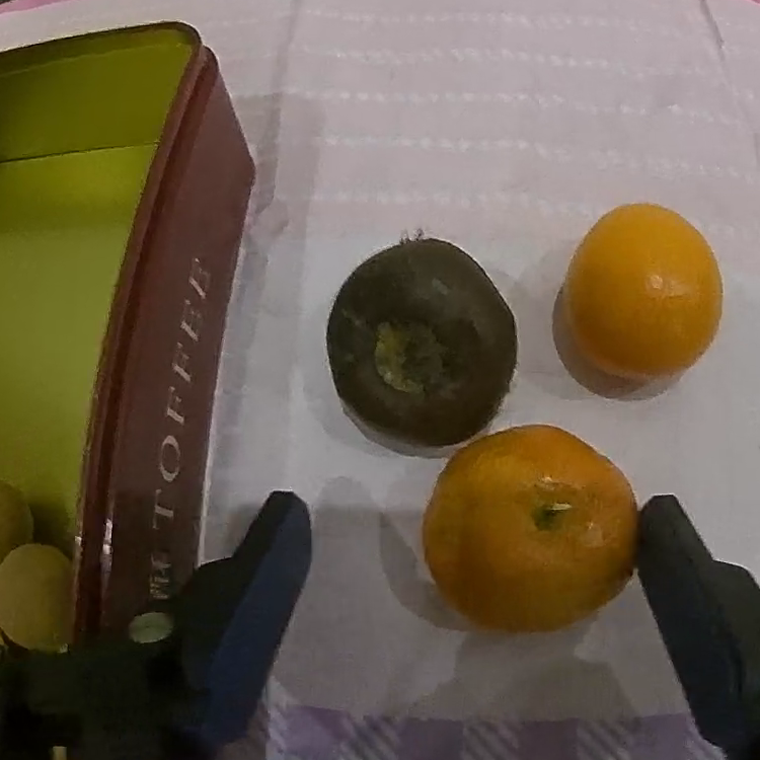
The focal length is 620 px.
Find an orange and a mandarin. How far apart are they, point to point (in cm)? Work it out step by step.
Orange: pixel (642, 289), depth ≈ 12.1 cm
Mandarin: pixel (530, 529), depth ≈ 10.1 cm
Offset across the image ≈ 4.9 cm
Depth offset = 12.1 - 10.1 = 2.0 cm
Distance = √(offset across the image² + depth offset²) = √(4.9² + 2.0²) = 5.3 cm
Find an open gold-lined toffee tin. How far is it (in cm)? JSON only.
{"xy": [163, 302], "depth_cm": 11.2}
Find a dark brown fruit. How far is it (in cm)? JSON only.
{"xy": [421, 346], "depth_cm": 12.0}
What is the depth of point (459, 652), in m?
0.120
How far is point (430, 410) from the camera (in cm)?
12.1
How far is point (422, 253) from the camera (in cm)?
12.1
